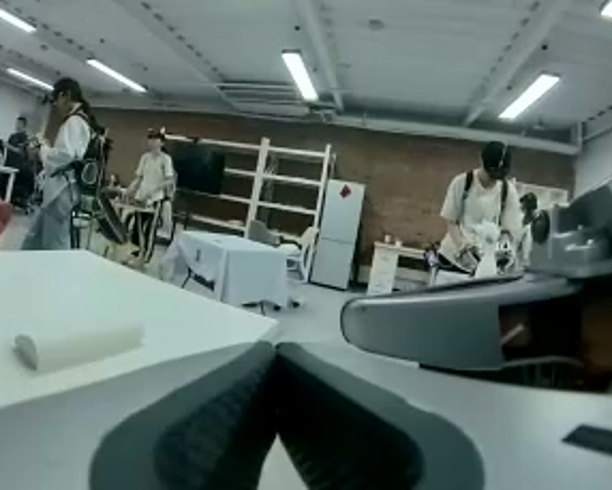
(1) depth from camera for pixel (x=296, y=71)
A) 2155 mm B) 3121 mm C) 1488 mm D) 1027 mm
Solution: B
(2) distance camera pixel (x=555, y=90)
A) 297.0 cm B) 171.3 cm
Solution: A
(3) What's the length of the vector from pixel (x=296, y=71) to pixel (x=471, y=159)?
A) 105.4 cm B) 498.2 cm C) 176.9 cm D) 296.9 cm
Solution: D
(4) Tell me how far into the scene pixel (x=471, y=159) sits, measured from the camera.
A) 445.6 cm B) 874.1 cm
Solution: A
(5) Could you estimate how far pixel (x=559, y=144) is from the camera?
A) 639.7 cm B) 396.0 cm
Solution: B
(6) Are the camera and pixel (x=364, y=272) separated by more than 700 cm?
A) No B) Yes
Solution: A
